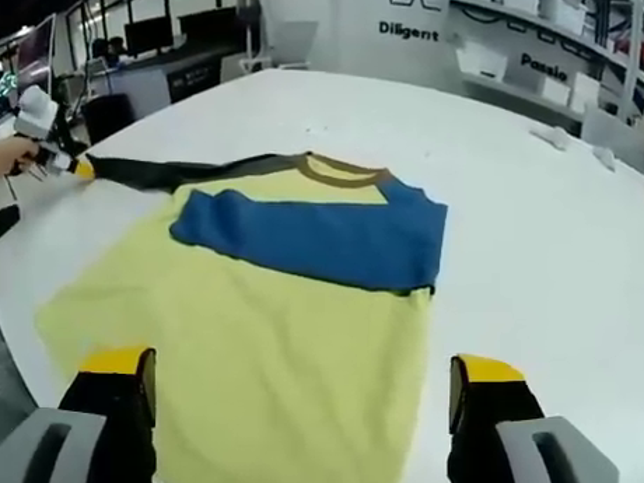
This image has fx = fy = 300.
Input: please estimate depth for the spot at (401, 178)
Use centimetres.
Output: roughly 41.8 centimetres
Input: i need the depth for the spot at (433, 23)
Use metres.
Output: roughly 1.859 metres
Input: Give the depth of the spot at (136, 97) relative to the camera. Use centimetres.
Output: roughly 184.1 centimetres
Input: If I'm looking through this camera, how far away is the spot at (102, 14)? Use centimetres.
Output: roughly 293.7 centimetres
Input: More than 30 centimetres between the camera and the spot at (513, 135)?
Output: yep
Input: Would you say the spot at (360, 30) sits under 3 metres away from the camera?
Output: yep
